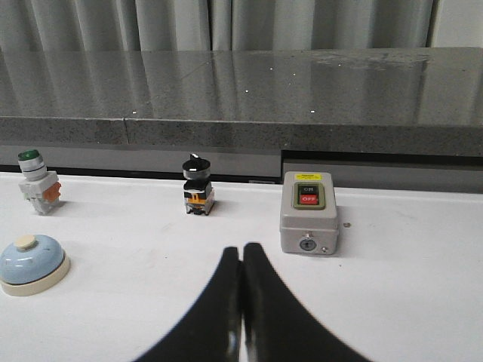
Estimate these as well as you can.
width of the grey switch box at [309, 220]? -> about 5.5 cm
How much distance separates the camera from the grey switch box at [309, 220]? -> about 37.2 cm
